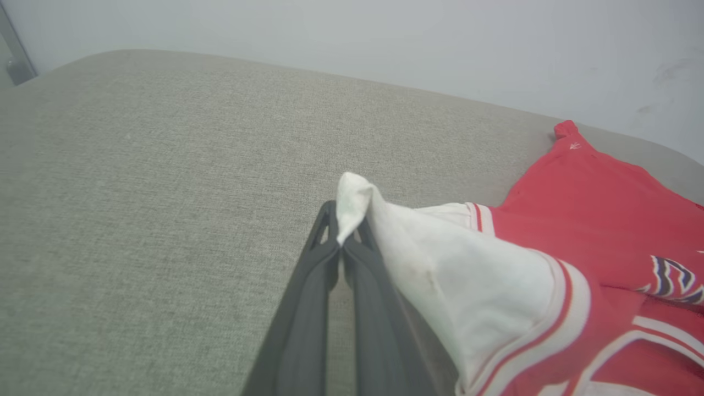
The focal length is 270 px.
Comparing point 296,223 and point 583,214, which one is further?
point 583,214

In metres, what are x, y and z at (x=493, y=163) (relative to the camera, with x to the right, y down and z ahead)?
(0.148, -0.027, 0.273)

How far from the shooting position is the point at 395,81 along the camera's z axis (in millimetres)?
588

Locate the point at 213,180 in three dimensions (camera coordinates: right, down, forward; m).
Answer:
(-0.098, -0.007, 0.194)

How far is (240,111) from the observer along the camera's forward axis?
0.26 metres

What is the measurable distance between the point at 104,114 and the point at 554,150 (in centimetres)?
47.0

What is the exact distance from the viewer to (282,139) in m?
0.24

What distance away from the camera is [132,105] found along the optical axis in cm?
24.8

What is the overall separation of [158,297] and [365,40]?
551 mm

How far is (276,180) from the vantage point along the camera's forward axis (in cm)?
20.4

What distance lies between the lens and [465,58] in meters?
0.56

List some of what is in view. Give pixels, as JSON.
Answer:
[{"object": "white sleeve", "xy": [440, 258]}]

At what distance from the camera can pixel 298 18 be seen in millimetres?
511

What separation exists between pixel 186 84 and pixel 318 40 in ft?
1.06

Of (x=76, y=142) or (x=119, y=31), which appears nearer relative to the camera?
(x=76, y=142)

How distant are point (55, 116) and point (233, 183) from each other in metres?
0.19

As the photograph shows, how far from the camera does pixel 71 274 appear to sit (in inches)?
5.38

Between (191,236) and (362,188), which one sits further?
(191,236)
